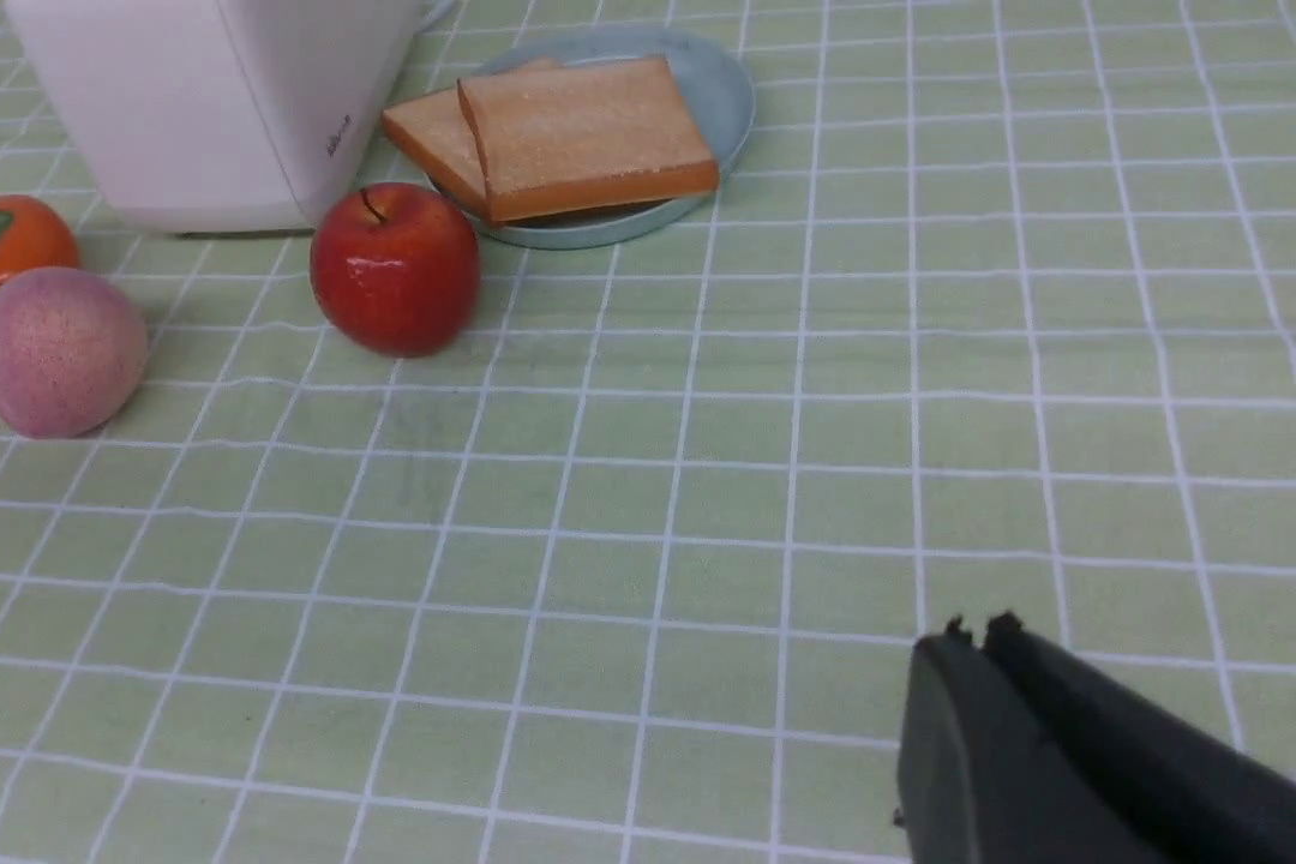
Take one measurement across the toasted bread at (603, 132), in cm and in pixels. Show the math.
True size: about 11.1 cm
Opposite edges: (478, 151), (693, 119)
Size in the image = sqrt((693 - 478)^2 + (151 - 119)^2) = 217 px
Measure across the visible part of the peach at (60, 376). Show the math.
True size: about 8.1 cm
Opposite edges: (60, 267), (60, 437)
Size in the image = 437 - 267 = 170 px
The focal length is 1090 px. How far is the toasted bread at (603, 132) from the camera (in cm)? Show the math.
Distance = focal length * true size / size in the image = 1090 * 11.1 / 217 = 55.8 cm
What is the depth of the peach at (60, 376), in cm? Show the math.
Distance = focal length * true size / size in the image = 1090 * 8.1 / 170 = 51.9 cm
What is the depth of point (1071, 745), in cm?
8.9
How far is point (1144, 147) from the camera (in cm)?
53.4
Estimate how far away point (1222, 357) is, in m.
0.446
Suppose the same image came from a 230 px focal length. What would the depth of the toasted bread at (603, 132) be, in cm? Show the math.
Distance = focal length * true size / size in the image = 230 * 11.1 / 217 = 11.8 cm
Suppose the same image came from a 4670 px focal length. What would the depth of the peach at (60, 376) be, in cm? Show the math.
Distance = focal length * true size / size in the image = 4670 * 8.1 / 170 = 222.5 cm
